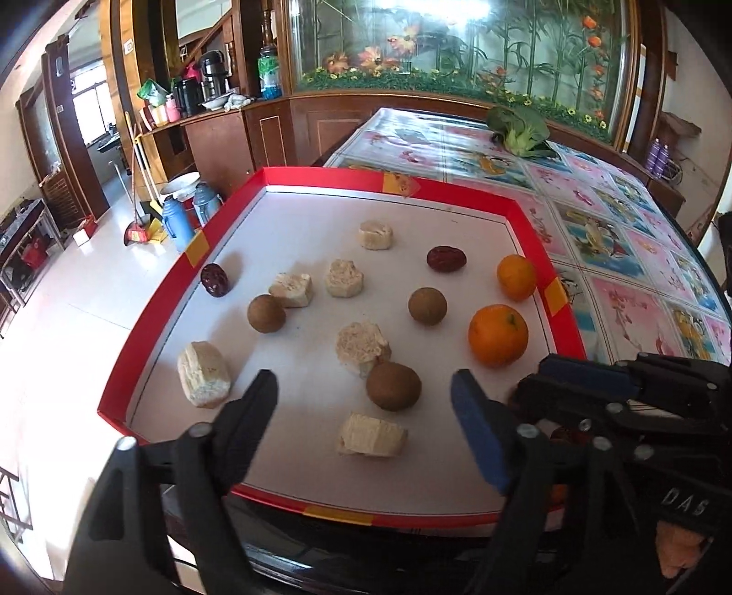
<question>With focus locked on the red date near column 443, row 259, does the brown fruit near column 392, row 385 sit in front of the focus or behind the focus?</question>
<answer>in front of the focus</answer>
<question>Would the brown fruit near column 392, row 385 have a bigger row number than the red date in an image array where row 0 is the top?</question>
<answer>yes</answer>
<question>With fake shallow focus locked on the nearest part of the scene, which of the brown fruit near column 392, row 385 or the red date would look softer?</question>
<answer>the red date</answer>
